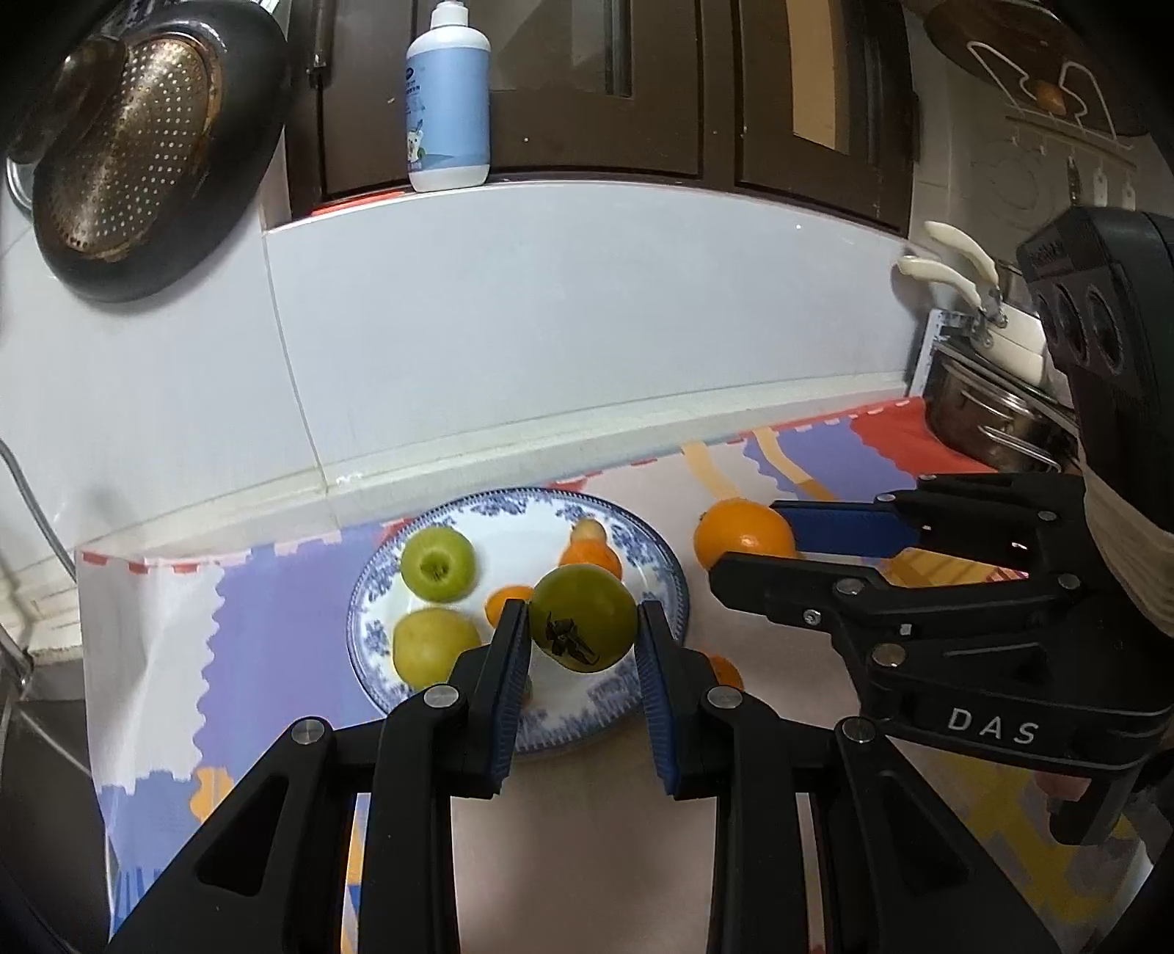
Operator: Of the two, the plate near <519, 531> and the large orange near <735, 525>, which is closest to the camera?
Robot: large orange
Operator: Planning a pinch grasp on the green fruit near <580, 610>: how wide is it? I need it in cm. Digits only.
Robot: 2.8
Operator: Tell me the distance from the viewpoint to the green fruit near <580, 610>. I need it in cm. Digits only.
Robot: 10.9
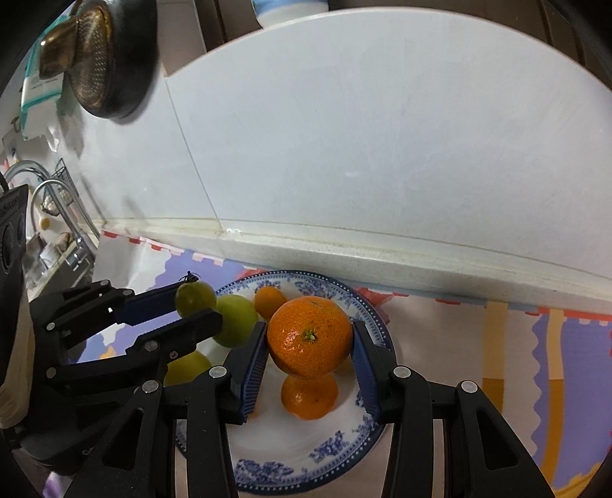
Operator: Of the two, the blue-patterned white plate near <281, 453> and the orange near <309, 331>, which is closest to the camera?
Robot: orange
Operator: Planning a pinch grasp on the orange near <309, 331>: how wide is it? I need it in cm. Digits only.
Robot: 3.9
